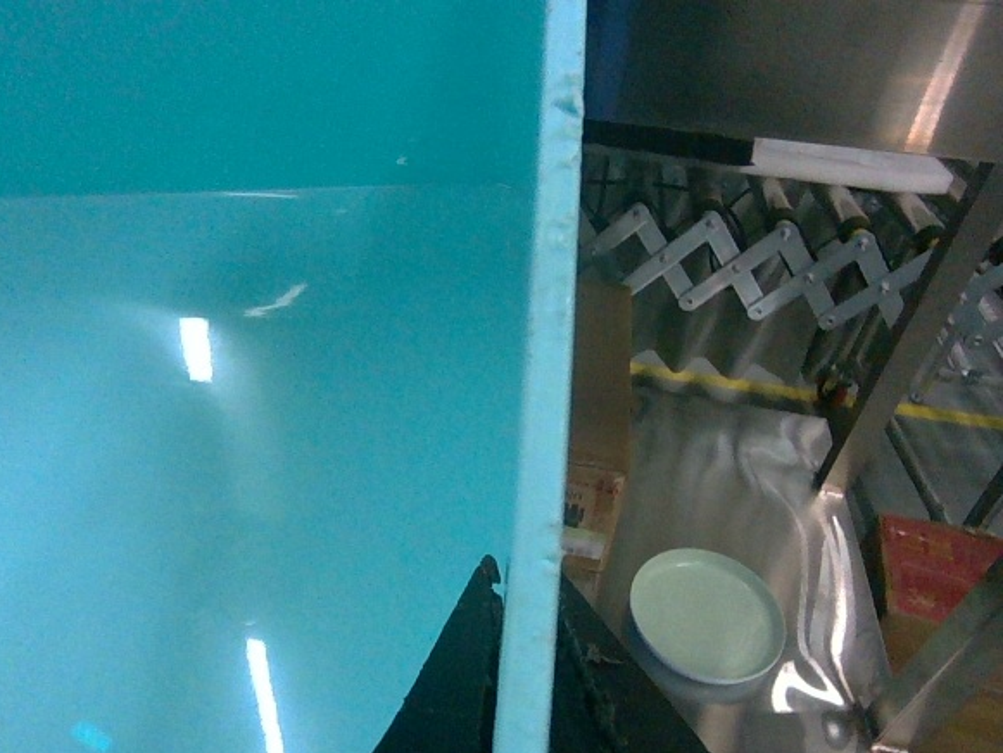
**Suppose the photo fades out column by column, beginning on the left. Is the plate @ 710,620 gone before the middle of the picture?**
no

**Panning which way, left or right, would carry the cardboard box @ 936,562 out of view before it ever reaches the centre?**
left

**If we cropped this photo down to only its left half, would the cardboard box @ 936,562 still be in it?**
no

